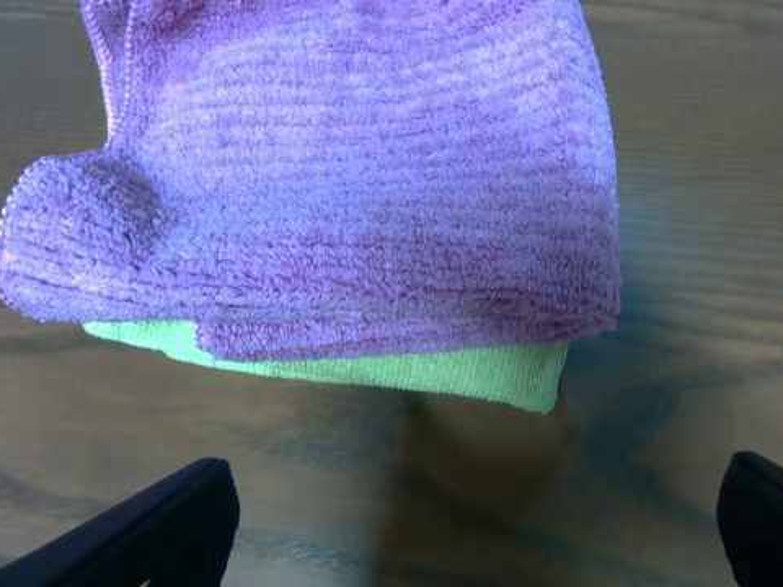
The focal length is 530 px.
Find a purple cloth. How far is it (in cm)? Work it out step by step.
Pixel: (341, 196)
Opposite edges: (20, 180), (615, 180)
Span in the image = 615 - 20 = 595 px
Actual span: about 15.6 cm
Distance = focal length * actual span / span in the image = 530 * 15.6 / 595 = 13.9 cm
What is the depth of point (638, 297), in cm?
21.1
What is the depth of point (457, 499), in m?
0.180
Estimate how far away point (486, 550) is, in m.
0.173
